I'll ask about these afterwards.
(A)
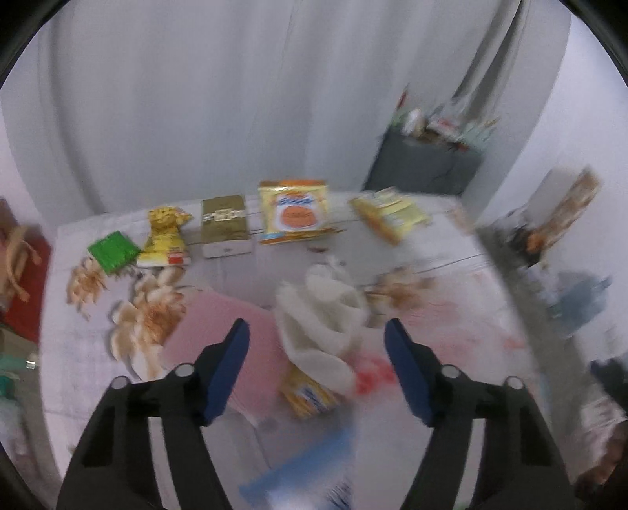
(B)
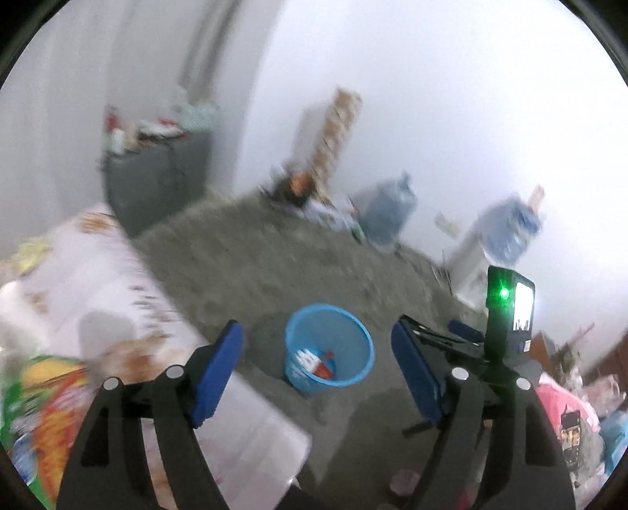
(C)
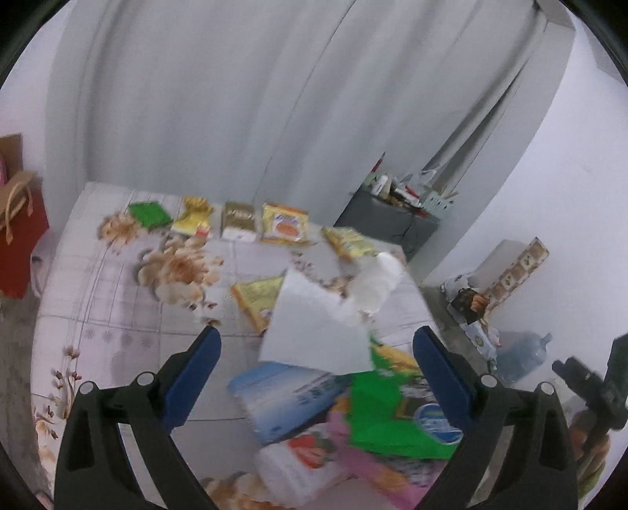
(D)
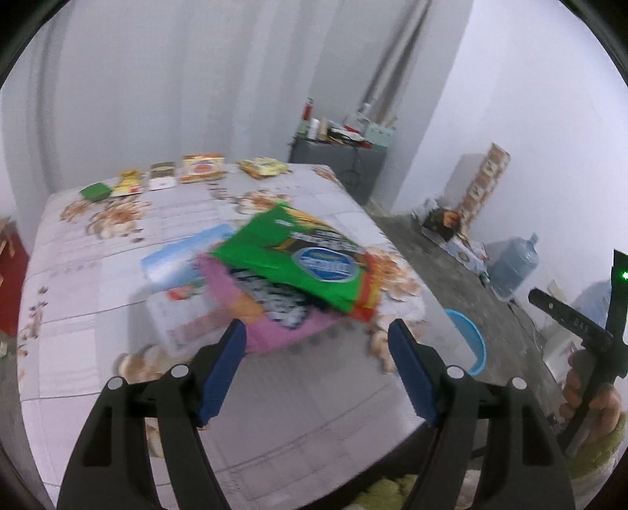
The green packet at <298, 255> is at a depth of 0.218 meters.
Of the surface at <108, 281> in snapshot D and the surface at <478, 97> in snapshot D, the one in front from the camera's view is the surface at <108, 281> in snapshot D.
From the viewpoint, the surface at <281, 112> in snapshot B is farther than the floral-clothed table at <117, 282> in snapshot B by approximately 0.965 meters.
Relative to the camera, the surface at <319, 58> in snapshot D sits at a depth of 0.817 meters.
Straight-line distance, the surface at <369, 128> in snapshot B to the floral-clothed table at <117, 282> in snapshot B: 1.488 meters.
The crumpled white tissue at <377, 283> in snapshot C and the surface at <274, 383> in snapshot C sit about 0.221 meters from each other.
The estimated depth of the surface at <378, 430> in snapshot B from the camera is 0.656 meters.
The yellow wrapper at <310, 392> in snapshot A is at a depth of 0.179 meters.
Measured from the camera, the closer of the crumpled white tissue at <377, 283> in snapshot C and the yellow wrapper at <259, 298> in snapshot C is the yellow wrapper.
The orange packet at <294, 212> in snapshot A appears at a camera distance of 0.277 meters.
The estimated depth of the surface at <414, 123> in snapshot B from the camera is 1.172 meters.
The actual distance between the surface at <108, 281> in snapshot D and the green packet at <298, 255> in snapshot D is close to 0.250 meters.
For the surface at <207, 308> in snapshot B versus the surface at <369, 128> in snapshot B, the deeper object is the surface at <369, 128> in snapshot B.
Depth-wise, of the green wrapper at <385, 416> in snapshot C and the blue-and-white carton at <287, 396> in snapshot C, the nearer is the green wrapper.
